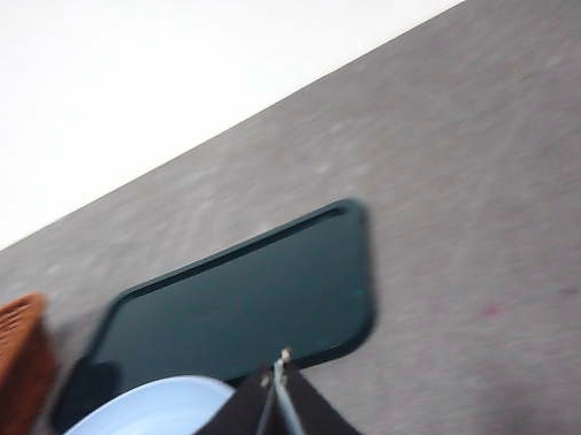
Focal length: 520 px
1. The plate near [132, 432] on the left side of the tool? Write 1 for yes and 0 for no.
1
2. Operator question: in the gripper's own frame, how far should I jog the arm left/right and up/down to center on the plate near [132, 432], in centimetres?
left 9.0; down 13.9
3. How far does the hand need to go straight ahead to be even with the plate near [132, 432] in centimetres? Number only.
16.6
